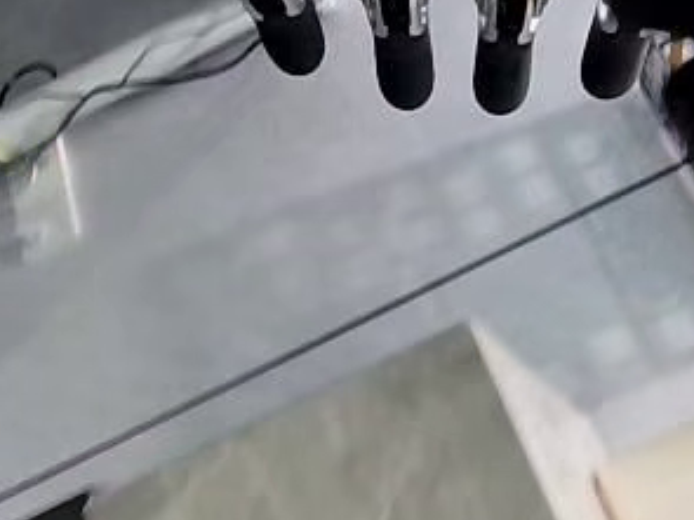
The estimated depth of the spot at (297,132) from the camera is 0.87 m.
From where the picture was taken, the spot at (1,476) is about 0.85 m away.
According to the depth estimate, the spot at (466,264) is 0.75 m from the camera.
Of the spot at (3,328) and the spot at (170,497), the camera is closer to the spot at (170,497).
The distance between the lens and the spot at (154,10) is 0.89 m.
